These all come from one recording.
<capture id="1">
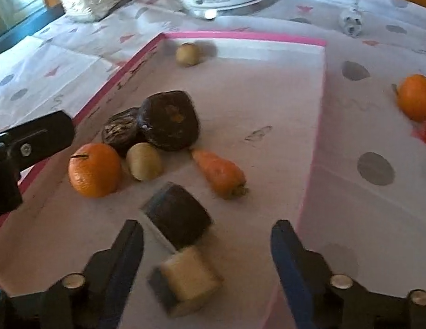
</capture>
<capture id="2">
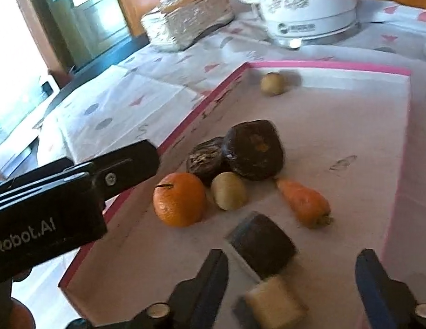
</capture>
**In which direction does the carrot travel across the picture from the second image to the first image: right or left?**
left

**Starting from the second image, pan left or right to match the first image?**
right

